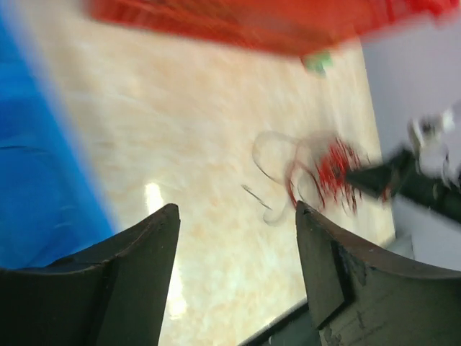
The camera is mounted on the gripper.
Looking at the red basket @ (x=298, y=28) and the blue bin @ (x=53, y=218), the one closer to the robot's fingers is the blue bin.
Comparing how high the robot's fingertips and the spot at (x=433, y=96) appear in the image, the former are lower.
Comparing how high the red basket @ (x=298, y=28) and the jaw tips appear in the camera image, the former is higher.
